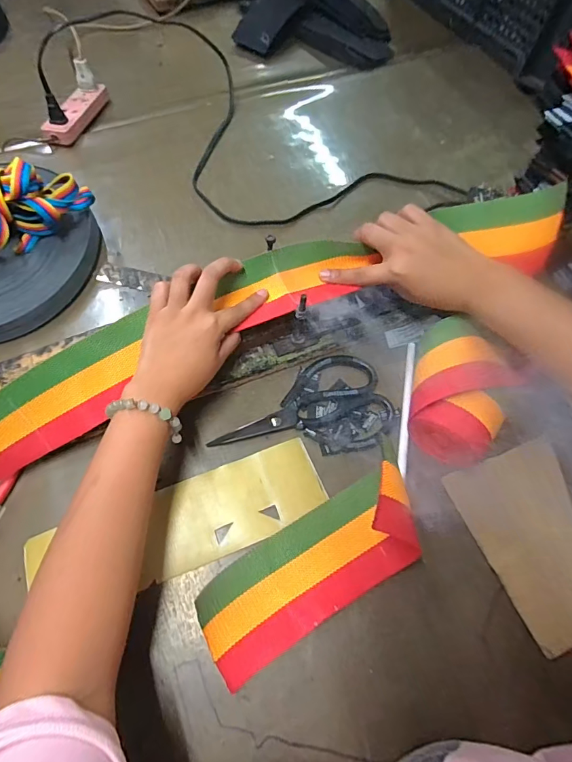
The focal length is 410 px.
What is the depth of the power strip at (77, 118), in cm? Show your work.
Edge pixels: (104, 86), (50, 142)
True size ≈ 12.1 cm
Apparent size = sqrt((104 - 50)^2 + (142 - 86)^2) = 78 px
Distance from the camera = focal length * true size / apparent size = 410 * 12.1 / 78 = 63.6 cm
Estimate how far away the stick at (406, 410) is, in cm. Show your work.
Edge pixels: (411, 342), (401, 476)
True size ≈ 14.2 cm
Apparent size = sqrt((411 - 401)^2 + (476 - 342)^2) = 134 px
Distance from the camera = focal length * true size / apparent size = 410 * 14.2 / 134 = 43.4 cm
